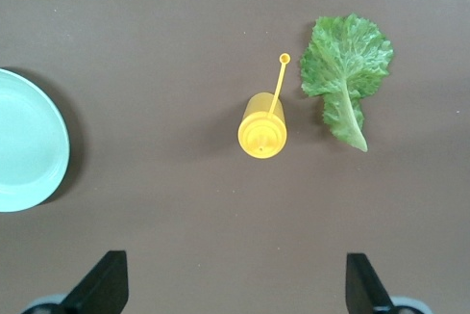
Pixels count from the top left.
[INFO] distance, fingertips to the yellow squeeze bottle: 0.194 m
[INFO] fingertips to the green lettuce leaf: 0.353 m
